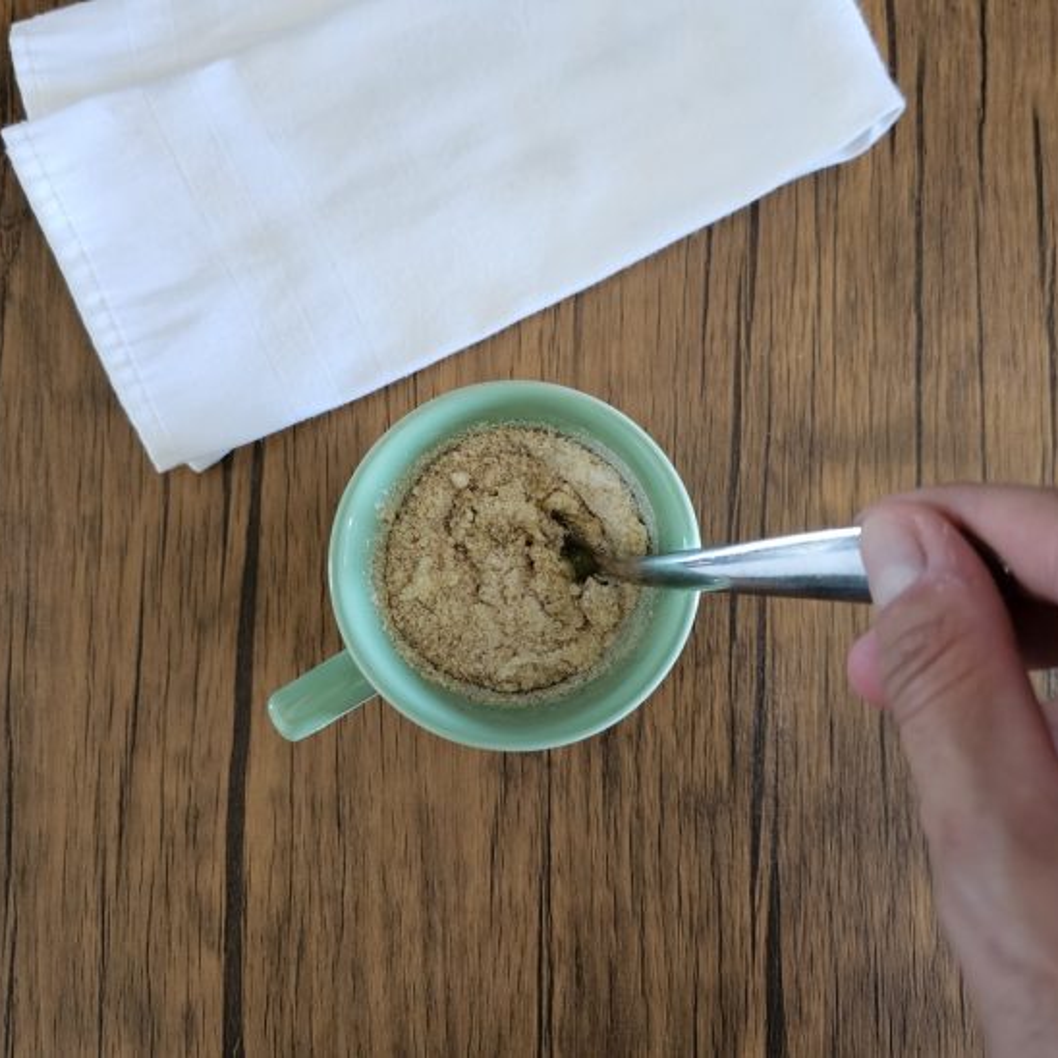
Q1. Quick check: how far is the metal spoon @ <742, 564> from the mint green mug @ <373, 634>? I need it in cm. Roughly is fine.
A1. 10 cm

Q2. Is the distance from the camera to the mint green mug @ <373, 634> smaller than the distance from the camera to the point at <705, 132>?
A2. yes

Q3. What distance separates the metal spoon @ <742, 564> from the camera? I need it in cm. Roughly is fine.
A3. 34 cm

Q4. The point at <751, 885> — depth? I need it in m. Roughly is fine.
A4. 0.43 m

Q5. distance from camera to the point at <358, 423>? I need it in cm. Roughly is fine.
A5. 45 cm

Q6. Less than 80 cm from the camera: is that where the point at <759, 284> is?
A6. yes

